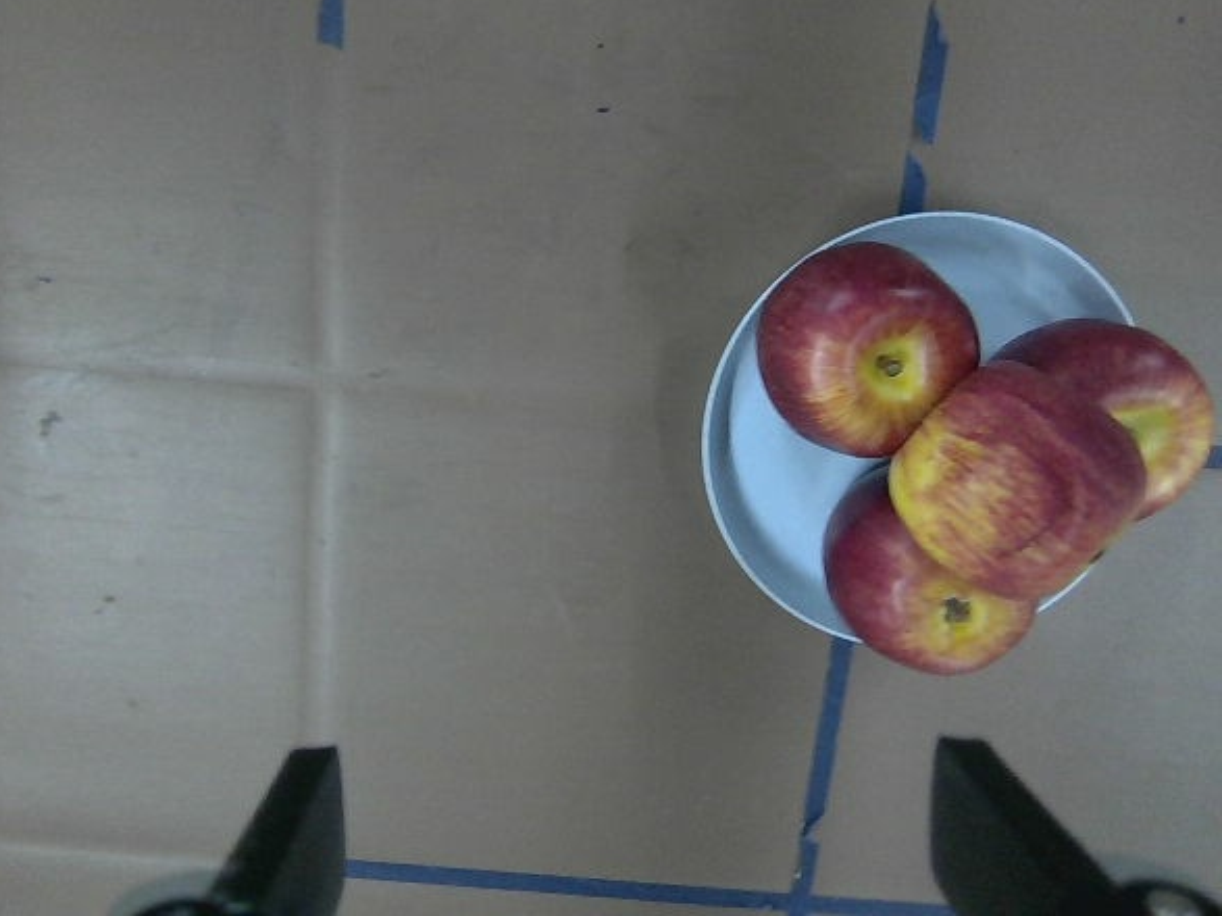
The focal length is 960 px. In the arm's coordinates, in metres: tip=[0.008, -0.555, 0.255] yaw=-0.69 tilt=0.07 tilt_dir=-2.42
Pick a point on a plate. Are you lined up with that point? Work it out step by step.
Plate: at (775, 484)
Spot straight below the gripper: (596, 456)
Error right in the picture ≈ 0.076 m
Error up in the picture ≈ -0.011 m
Picture right, in the arm's axes = (cos(yaw), sin(yaw)) = (cos(-0.69), sin(-0.69)) = (0.771, -0.637)
Picture up, in the arm's axes = (-sin(yaw), cos(yaw)) = (0.637, 0.771)
Move = error right · picture right + error up · picture up = 0.076 · (0.771, -0.637) + (-0.011) · (0.637, 0.771) = (0.052, -0.057) m
Target = tip + move = (0.008, -0.555) + (0.052, -0.057) = (0.060, -0.612) m
Distance to move = √(0.052² + (-0.057)²) = 0.077 m
Lined up (within 0.02 m)? 0.077 ≥ 0.02, so no
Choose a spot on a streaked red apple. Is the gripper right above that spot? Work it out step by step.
Streaked red apple: at (900, 602)
Spot straight below the gripper: (596, 456)
Error right in the picture ≈ 0.111 m
Error up in the picture ≈ -0.045 m
Picture right, in the arm's axes = (cos(yaw), sin(yaw)) = (cos(-0.69), sin(-0.69)) = (0.771, -0.637)
Picture up, in the arm's axes = (-sin(yaw), cos(yaw)) = (0.637, 0.771)
Move = error right · picture right + error up · picture up = 0.111 · (0.771, -0.637) + (-0.045) · (0.637, 0.771) = (0.057, -0.105) m
Target = tip + move = (0.008, -0.555) + (0.057, -0.105) = (0.065, -0.660) m
Distance to move = √(0.057² + (-0.105)²) = 0.119 m
Lined up (within 0.02 m)? 0.119 ≥ 0.02, so no
